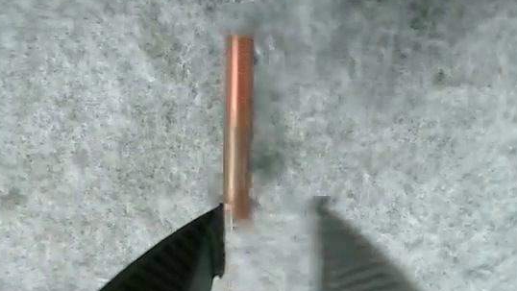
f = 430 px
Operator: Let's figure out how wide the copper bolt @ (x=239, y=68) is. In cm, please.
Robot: Roughly 1.1 cm.
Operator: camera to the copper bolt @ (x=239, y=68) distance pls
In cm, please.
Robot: Roughly 15.6 cm.
